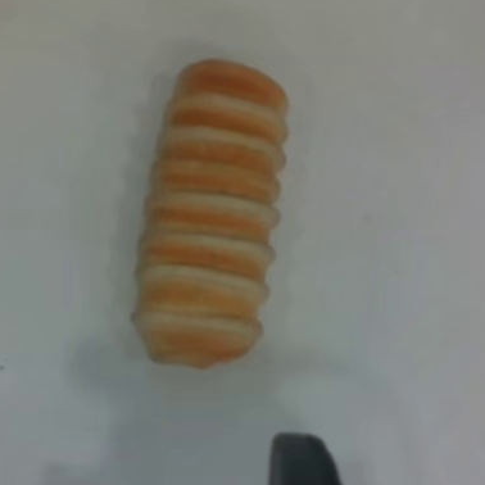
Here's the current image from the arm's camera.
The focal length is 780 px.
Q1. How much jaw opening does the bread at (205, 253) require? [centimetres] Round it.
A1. ~6 centimetres

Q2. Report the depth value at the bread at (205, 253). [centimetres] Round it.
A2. ~35 centimetres

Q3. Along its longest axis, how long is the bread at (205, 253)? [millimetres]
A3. ~141 millimetres

